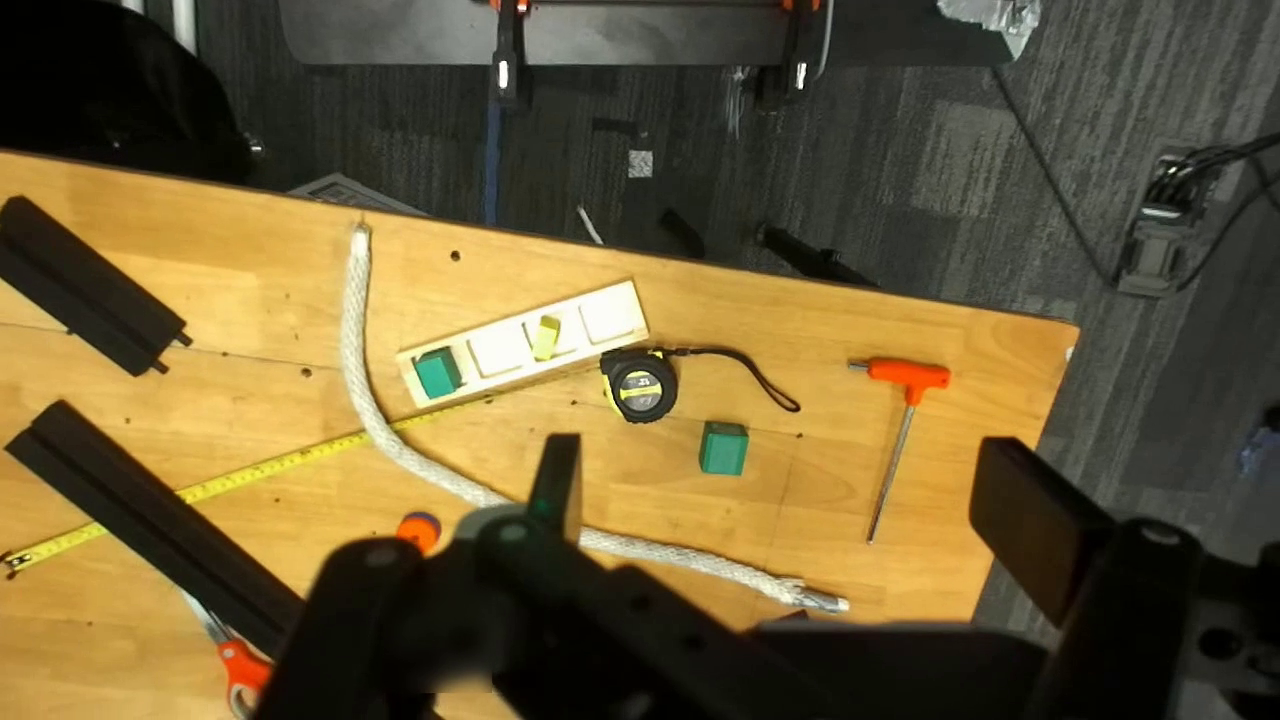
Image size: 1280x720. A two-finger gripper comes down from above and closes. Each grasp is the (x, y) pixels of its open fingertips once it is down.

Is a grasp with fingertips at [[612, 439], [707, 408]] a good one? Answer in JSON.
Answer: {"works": false, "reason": "misses"}

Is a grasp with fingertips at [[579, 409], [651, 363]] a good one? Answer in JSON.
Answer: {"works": false, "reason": "finger_hits_object"}

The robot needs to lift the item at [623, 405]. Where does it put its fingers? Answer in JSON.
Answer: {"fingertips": [[595, 384], [686, 375]]}

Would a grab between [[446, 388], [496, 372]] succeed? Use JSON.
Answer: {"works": false, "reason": "finger_hits_object"}

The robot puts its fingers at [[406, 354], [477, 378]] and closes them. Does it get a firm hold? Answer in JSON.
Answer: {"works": true}

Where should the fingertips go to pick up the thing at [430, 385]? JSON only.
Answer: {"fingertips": [[414, 378], [466, 363]]}

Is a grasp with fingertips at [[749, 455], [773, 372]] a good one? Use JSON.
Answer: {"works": false, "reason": "slips"}

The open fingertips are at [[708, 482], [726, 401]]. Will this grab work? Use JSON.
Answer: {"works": true}

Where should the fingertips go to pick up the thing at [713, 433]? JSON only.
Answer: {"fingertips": [[690, 439], [752, 447]]}

